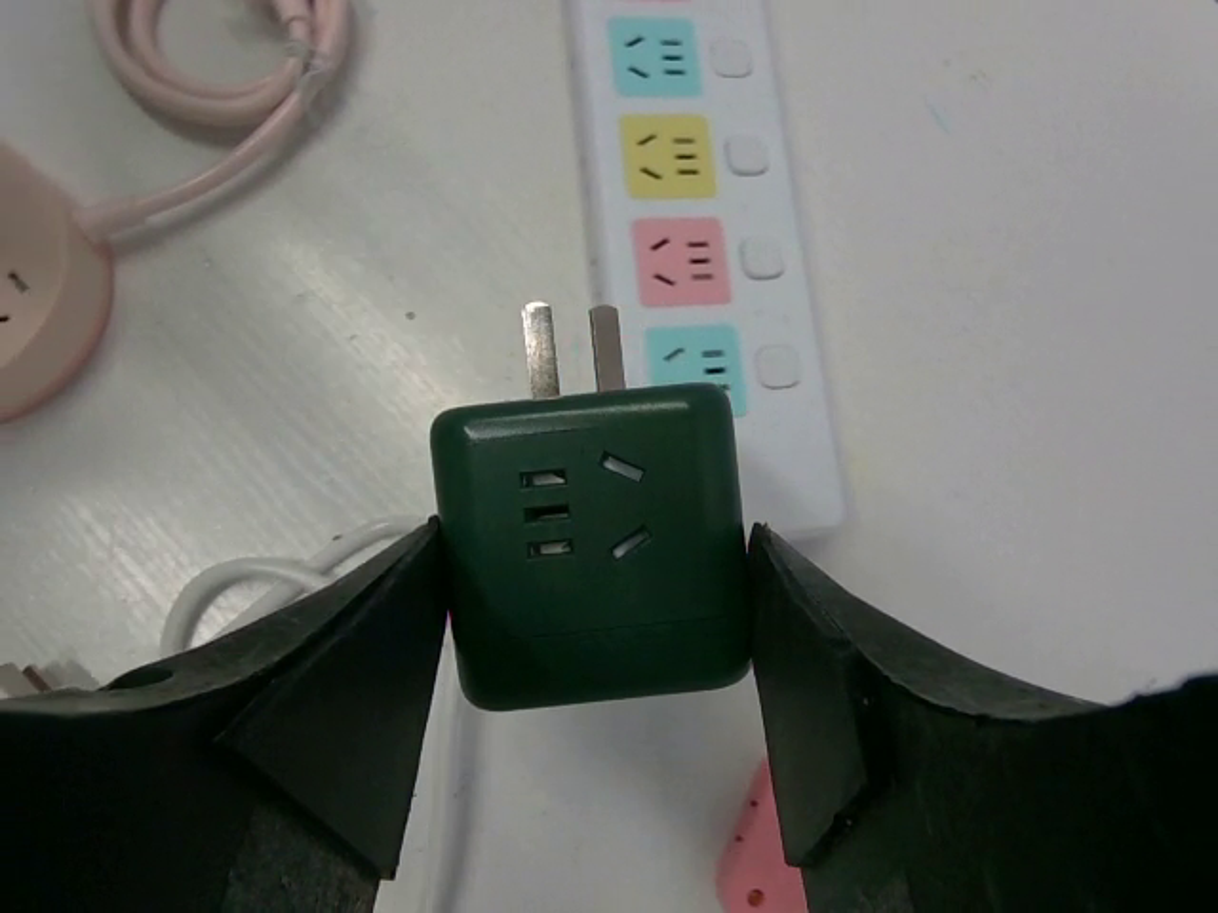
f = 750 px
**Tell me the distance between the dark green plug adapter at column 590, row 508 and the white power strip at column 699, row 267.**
About 0.16m apart.

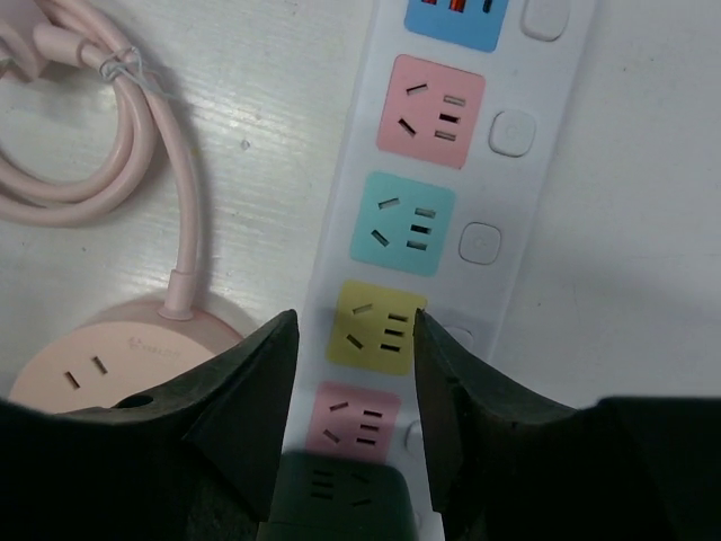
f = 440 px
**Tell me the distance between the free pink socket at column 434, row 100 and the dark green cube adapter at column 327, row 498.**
About 0.15m apart.

